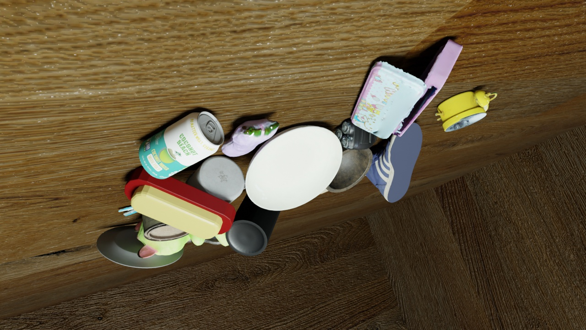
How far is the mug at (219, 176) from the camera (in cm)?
71.3
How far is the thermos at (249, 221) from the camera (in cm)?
91.5
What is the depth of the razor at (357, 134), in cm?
78.9
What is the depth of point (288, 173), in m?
0.713
